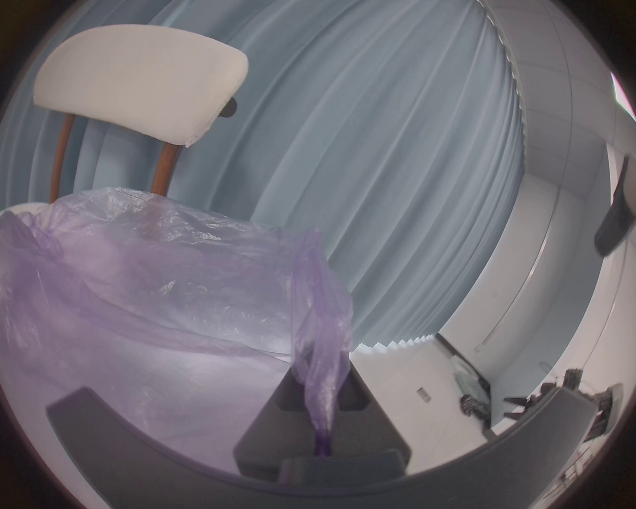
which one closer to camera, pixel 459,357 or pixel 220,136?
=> pixel 220,136
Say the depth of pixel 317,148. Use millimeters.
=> around 362 mm
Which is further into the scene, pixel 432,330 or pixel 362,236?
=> pixel 432,330
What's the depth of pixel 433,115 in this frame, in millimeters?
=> around 414 mm
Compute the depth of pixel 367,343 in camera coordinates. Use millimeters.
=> around 1052 mm
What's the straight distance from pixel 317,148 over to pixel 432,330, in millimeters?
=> around 2198 mm
